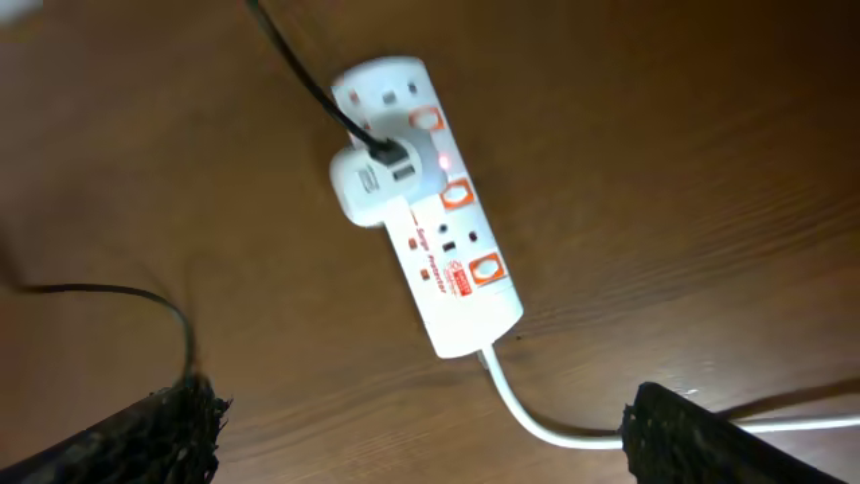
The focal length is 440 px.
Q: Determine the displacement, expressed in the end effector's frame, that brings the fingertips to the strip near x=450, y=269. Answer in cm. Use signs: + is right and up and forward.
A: 1.5, -6.7, 18.6
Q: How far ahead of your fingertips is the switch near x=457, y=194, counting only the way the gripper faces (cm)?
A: 20.8
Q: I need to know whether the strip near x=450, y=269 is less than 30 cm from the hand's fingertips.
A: yes
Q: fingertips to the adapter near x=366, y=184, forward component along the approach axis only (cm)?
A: 18.5
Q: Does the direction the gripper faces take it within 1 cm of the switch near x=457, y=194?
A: no
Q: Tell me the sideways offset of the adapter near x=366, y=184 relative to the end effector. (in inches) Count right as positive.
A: -1.5
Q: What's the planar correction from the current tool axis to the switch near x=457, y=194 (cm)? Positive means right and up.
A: 2.0, -2.2
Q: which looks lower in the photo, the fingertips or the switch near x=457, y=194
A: the fingertips
